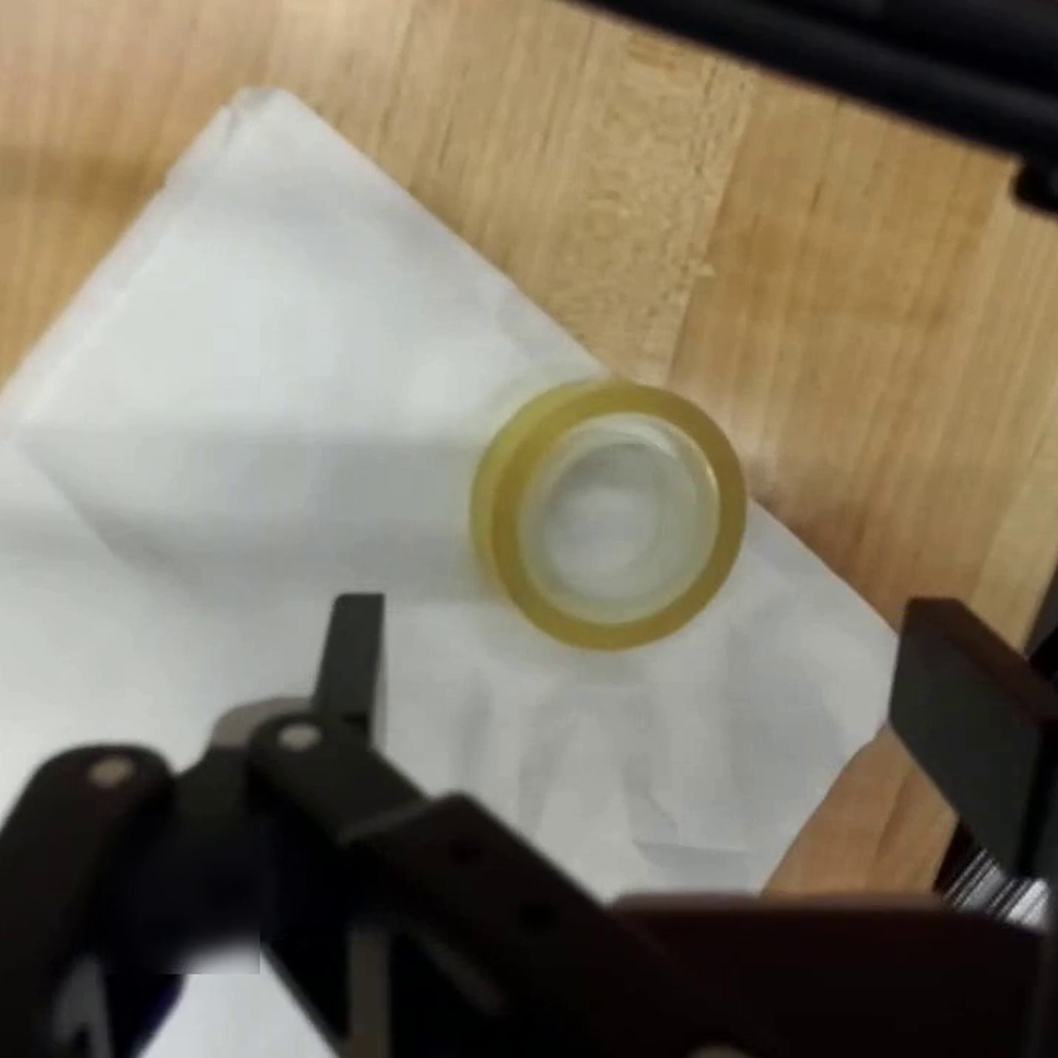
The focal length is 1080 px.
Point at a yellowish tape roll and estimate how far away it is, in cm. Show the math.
Location: (607, 438)
Edges: (515, 415), (705, 605)
Span in pixels = √((705 - 515)² + (605 - 415)²) = 269 px
True span ≈ 4.9 cm
Distance = focal length · true span / span in pixels = 1080 · 4.9 / 269 = 19.7 cm
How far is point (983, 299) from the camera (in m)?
0.21
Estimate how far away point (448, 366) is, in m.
0.18
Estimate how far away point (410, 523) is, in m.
0.19
